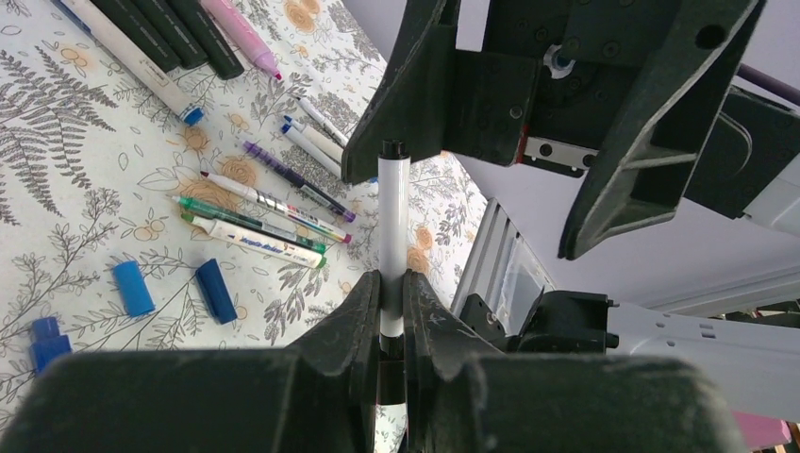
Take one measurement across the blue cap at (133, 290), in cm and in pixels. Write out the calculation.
True span ≈ 3.1 cm
Endpoints: (122, 262), (143, 313)
Span in pixels = √((143 − 122)² + (313 − 262)²) = 55 px
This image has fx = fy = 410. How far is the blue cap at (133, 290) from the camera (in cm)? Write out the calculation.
Depth = focal length × true span / span in pixels = 410 × 3.1 / 55 = 23.1 cm
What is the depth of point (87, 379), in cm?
3.2
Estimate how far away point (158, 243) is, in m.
0.25
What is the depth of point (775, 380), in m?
0.27
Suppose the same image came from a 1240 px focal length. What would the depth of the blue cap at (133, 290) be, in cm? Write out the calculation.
Depth = focal length × true span / span in pixels = 1240 × 3.1 / 55 = 69.9 cm
